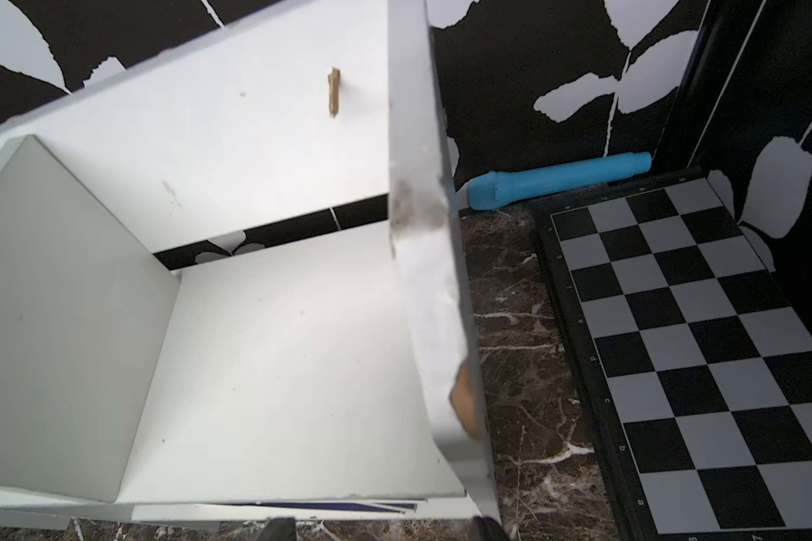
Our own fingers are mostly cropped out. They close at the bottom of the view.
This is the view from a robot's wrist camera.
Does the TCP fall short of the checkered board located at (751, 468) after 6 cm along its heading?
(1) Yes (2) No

1

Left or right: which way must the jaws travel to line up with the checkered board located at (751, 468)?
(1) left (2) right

2

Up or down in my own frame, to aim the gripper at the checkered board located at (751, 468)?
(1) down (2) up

1

